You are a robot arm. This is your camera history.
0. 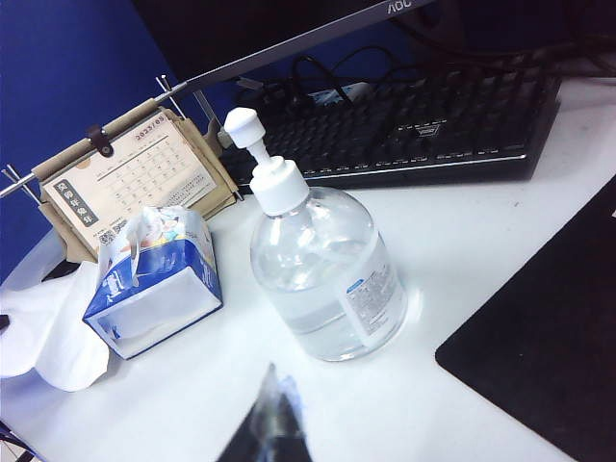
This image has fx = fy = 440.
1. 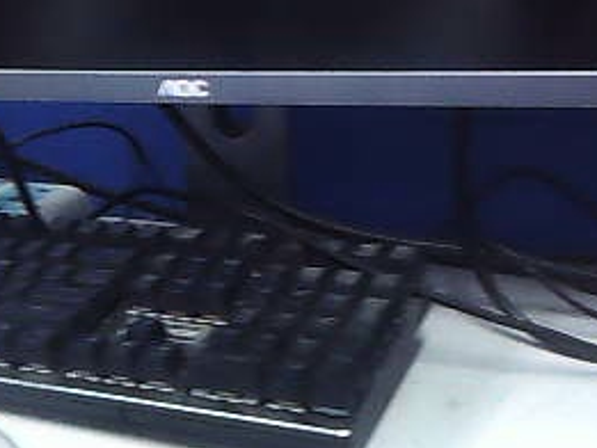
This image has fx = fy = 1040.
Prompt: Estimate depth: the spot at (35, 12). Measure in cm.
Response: about 50.7 cm

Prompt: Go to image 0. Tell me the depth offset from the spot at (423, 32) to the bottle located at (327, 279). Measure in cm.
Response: about -24.9 cm

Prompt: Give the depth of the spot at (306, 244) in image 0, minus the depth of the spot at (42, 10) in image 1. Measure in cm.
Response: -25.7 cm

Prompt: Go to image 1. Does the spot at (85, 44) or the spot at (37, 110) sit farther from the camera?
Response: the spot at (37, 110)

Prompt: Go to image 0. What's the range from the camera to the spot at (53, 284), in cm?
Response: about 51.7 cm

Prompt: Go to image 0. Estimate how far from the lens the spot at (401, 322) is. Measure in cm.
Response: about 28.9 cm

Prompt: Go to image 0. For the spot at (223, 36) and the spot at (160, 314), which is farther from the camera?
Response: the spot at (223, 36)

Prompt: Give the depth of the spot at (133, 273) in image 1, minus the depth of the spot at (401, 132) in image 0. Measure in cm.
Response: 10.4 cm

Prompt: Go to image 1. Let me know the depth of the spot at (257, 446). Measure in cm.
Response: about 44.0 cm

